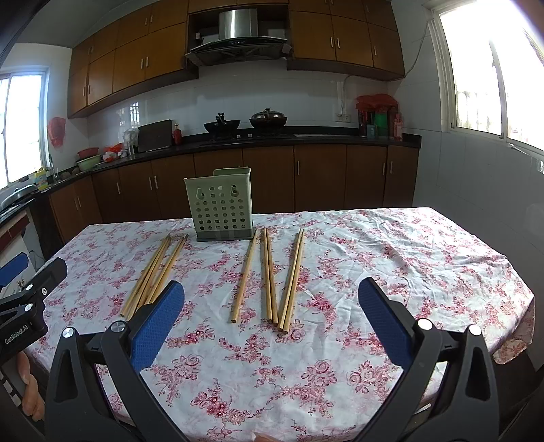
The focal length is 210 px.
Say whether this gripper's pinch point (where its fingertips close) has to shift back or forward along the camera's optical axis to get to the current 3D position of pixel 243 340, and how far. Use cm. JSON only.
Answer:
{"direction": "forward", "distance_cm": 9.3}

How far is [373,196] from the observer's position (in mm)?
1644

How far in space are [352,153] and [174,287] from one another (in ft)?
5.402

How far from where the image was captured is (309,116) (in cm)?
188.7

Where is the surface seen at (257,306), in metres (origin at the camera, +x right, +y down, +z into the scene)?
(-0.019, 0.118, 0.275)

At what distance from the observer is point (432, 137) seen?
1.271 m

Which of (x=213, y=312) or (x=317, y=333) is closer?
(x=317, y=333)

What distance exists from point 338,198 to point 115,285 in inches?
63.50

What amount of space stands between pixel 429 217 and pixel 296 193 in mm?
1162

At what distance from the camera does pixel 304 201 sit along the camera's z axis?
1.650 metres

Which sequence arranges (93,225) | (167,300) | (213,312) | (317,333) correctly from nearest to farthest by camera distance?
(167,300) → (317,333) → (213,312) → (93,225)

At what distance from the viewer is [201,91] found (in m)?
1.727

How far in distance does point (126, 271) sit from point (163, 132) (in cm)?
195.4

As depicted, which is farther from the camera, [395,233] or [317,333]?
[395,233]

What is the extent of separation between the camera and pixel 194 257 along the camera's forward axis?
391mm

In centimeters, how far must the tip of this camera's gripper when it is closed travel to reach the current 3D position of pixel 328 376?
14.9

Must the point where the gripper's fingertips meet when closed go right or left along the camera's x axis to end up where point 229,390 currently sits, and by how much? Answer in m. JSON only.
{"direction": "left", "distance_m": 0.044}

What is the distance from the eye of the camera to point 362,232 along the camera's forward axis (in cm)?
45.4

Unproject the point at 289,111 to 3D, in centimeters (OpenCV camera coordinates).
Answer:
(17.3, -107.7, 186.3)

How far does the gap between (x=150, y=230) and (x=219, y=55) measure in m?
1.728

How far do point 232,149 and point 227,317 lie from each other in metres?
1.383

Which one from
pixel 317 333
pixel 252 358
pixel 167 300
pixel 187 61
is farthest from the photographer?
pixel 187 61

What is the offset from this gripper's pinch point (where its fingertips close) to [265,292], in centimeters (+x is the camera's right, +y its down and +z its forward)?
(-1.0, 7.0, 17.1)

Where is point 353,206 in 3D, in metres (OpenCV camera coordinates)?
(0.688, -0.122, 1.680)

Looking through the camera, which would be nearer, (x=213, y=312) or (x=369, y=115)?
(x=213, y=312)

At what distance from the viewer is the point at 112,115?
1.712m

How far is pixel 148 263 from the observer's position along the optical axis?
36.8 centimetres
